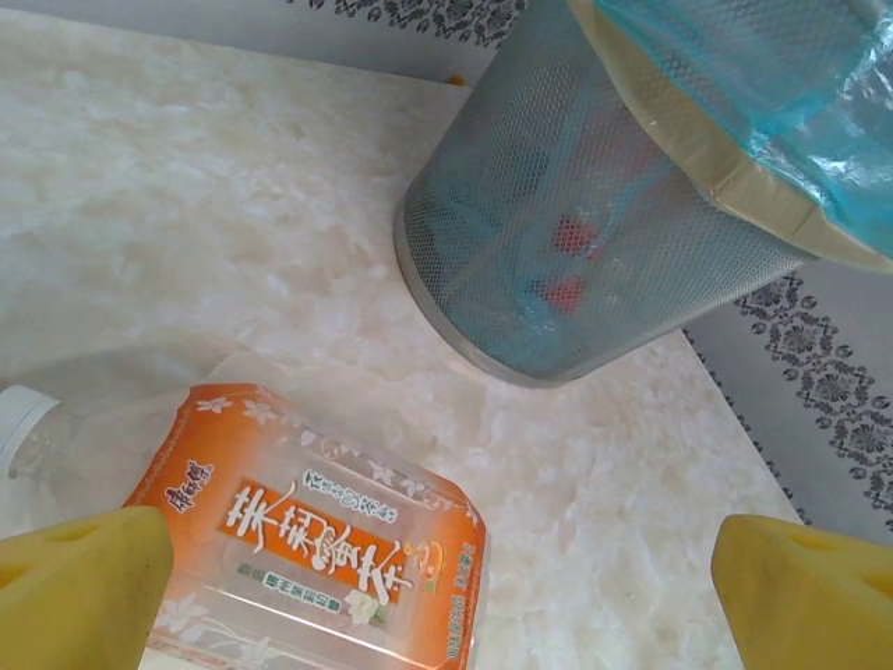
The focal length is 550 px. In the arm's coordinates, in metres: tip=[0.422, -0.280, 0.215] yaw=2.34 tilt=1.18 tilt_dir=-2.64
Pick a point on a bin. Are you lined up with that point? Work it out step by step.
Bin: pixel (586, 237)
Where the gripper would land, going straight down: (231, 633)
Offset right in the image ~ 0.132 m
Offset up in the image ~ 0.203 m
Image right, in the arm's axes = (cos(yaw), sin(yaw)) = (cos(2.34), sin(2.34)) = (-0.696, 0.718)
Image up, in the arm's axes = (-sin(yaw), cos(yaw)) = (-0.718, -0.696)
Move = offset right * image right + offset up * image up = 0.132 * (-0.696, 0.718) + 0.203 * (-0.718, -0.696) = (-0.238, -0.047) m
New position = tip + move = (0.422, -0.280) + (-0.238, -0.047) = (0.184, -0.327) m
Length of the move = sqrt((-0.238)**2 + (-0.047)**2) = 0.243 m
Lined up (within 0.02 m)? 0.243 >= 0.02, so no
